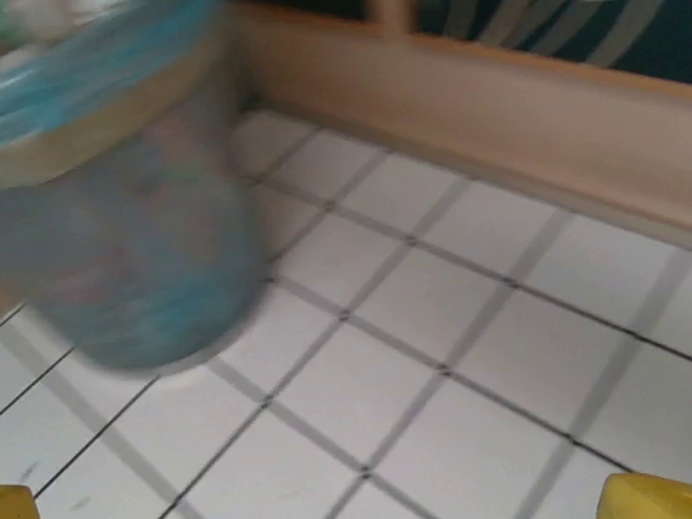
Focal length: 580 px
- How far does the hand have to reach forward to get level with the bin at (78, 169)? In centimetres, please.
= 24.4
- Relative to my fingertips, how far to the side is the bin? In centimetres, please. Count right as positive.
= -12.5
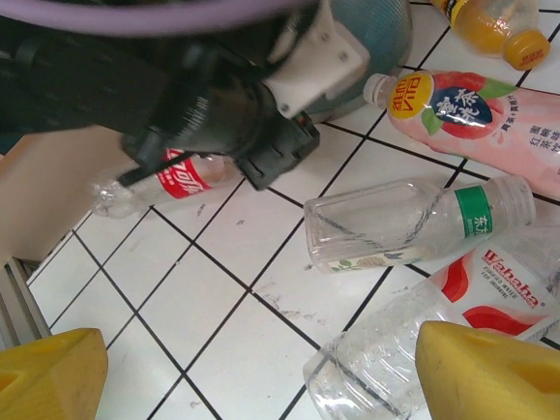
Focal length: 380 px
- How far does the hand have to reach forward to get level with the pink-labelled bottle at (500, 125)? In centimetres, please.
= 21.3
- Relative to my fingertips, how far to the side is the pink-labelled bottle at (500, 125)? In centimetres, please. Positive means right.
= +18.5
